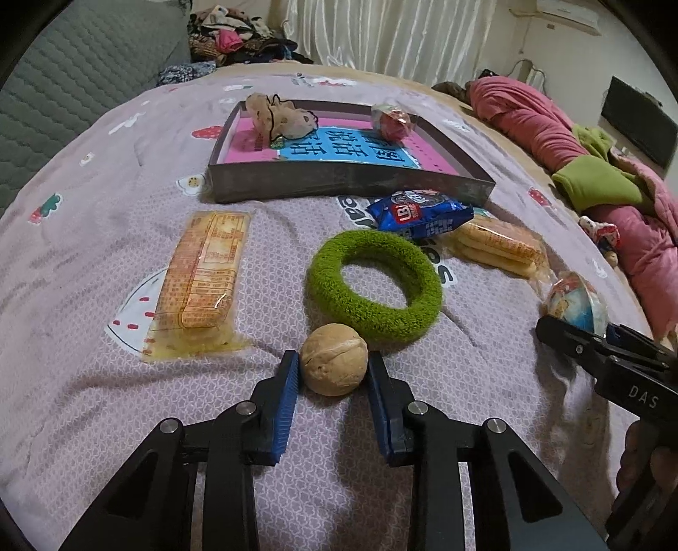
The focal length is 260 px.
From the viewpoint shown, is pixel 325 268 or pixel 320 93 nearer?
pixel 325 268

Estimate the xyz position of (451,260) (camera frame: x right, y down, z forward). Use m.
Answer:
(0.088, -0.023, 0.183)

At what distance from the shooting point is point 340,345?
4.23 inches

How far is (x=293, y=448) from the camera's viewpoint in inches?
3.65

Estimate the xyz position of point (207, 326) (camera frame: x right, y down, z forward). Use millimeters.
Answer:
(-57, 16, 106)

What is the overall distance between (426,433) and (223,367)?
91 millimetres

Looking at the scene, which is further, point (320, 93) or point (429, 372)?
point (320, 93)

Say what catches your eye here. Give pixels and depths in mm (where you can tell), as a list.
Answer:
- green fuzzy ring (374,284)
- small tan ball (333,365): 104 mm
- purple bedspread (84,237)

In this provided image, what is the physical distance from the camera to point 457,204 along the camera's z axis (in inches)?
6.56

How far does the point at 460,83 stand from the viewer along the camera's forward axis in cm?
200.6

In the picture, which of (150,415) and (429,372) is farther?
(429,372)

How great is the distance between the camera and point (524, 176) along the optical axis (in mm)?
391

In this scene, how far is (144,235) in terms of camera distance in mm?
152

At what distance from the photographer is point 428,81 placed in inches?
78.60

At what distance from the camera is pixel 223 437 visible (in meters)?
0.06

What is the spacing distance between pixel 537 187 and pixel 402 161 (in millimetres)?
325

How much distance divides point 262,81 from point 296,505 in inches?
31.15

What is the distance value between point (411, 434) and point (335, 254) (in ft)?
0.34
